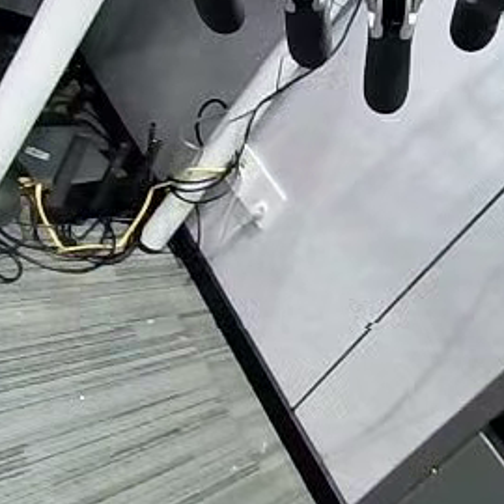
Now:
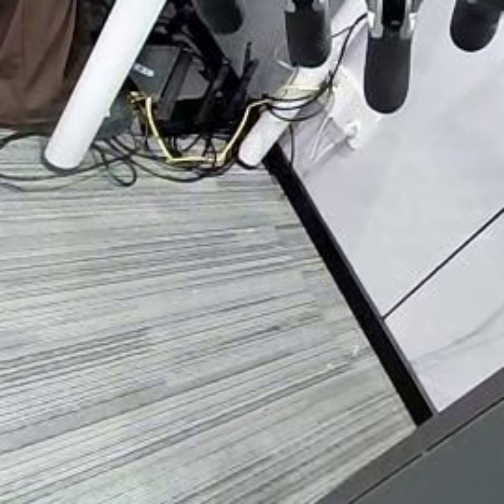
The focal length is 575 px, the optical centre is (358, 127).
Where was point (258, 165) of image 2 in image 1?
[162, 248]
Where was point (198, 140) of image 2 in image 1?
[96, 226]
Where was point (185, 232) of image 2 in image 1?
[75, 329]
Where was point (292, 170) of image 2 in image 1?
[199, 252]
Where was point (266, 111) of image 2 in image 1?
[170, 193]
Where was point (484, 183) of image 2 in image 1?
[391, 262]
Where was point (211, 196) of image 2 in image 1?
[108, 287]
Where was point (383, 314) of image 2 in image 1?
[293, 405]
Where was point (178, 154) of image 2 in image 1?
[72, 242]
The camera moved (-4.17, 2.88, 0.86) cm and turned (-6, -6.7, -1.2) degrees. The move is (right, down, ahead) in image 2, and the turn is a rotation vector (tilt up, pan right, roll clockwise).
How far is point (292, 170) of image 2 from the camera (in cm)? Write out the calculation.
Same point in image 1: (199, 252)
Lens distortion: small
With the camera's turn undone = (199, 252) rotated by (6, 6.7, 1.2) degrees = (270, 185)
Parallax in x = 270 - 292 = -22 px
Pixels from centre = 270 - 358 = -88 px
Depth = (focal length * move right - pixels from centre * move ahead) / parallax = (575 * (-4.17) - (-88) * 0.86) / (-22) = (-2397.75 - (-75.68)) / (-22) = -2322.07 / (-22) = 105.5 cm
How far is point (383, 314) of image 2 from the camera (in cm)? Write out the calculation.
Same point in image 1: (293, 405)
Lens distortion: small
With the camera's turn undone = (293, 405) rotated by (6, 6.7, 1.2) degrees = (357, 332)
Parallax in x = 357 - 383 = -26 px
Pixels from centre = 357 - 358 = -1 px
Depth = (focal length * move right - pixels from centre * move ahead) / parallax = (575 * (-4.17) - (-1) * 0.86) / (-26) = (-2397.75 - (-0.86)) / (-26) = -2396.89 / (-26) = 92.2 cm
